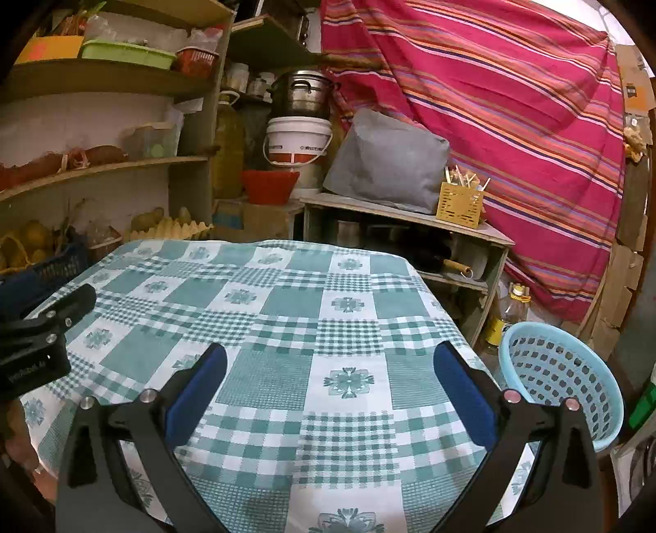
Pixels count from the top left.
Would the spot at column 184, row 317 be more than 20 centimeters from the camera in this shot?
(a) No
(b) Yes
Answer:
(b)
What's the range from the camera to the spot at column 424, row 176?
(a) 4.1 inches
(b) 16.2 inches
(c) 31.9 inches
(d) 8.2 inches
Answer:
(c)
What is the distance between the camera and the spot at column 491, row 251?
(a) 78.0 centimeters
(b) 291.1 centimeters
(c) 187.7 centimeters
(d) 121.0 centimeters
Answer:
(a)
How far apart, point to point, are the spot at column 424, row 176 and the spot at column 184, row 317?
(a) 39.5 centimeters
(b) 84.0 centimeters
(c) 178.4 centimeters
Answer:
(b)
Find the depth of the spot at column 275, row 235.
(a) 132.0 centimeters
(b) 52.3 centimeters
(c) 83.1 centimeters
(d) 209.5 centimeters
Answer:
(c)
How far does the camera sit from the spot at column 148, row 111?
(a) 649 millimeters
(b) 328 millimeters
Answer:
(a)
